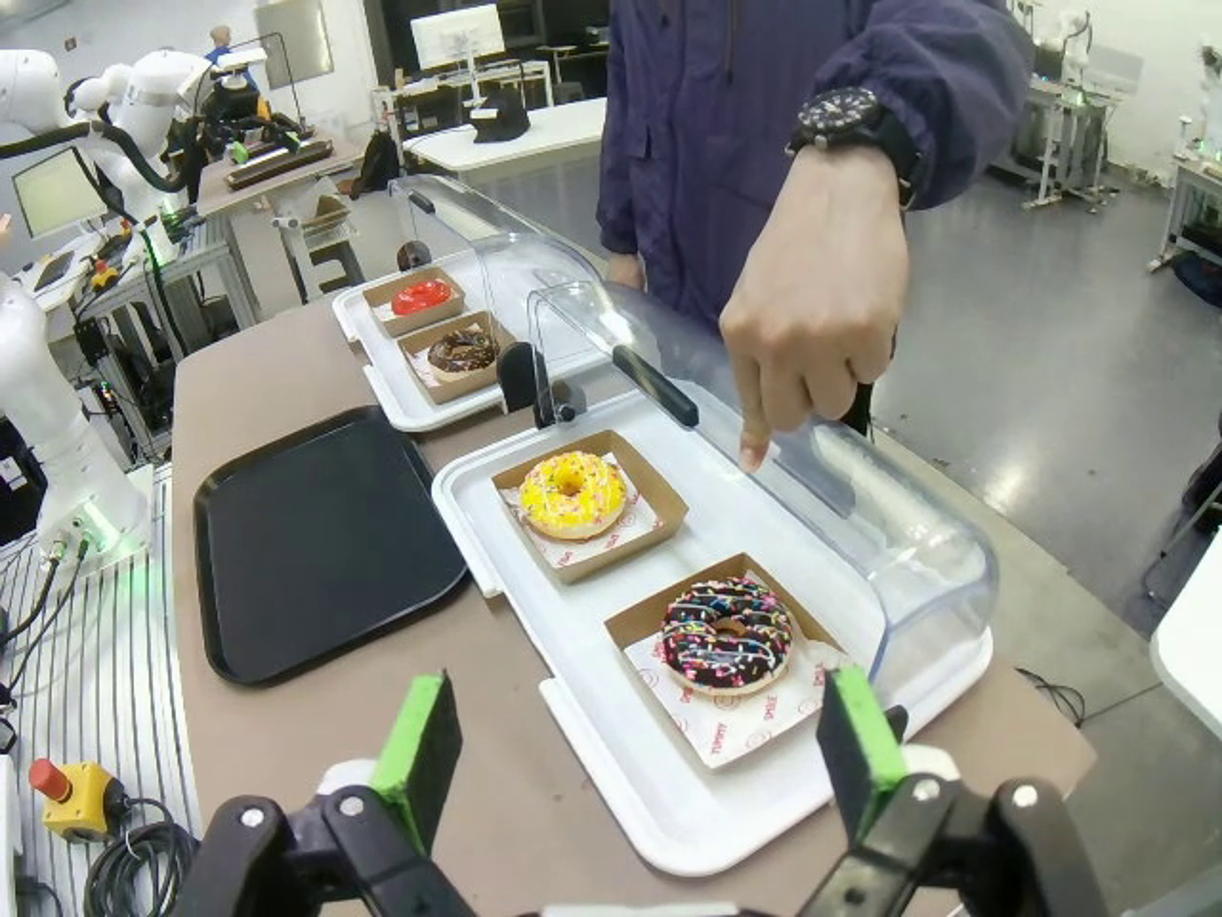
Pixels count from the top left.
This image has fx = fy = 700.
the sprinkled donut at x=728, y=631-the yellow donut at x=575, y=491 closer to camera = The sprinkled donut.
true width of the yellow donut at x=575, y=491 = 4 inches.
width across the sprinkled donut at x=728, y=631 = 3 inches.
